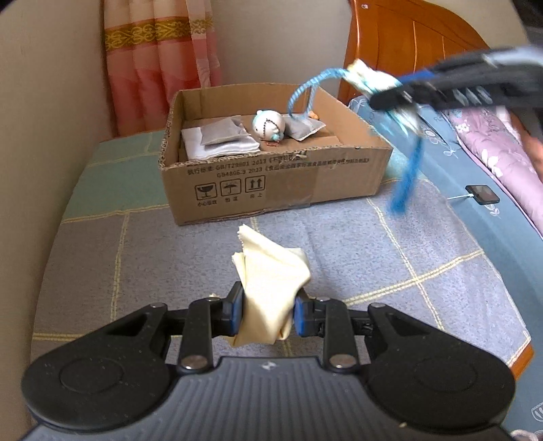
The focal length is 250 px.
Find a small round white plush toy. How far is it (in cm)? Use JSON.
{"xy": [268, 126], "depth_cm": 32.5}
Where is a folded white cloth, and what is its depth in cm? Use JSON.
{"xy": [221, 144], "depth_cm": 32.3}
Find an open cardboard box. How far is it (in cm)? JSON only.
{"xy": [272, 183], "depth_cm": 25.2}
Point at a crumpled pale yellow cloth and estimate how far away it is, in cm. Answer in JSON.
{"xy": [272, 275], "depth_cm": 13.4}
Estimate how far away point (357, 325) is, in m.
0.092
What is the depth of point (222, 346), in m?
0.180
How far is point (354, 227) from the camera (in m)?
0.277
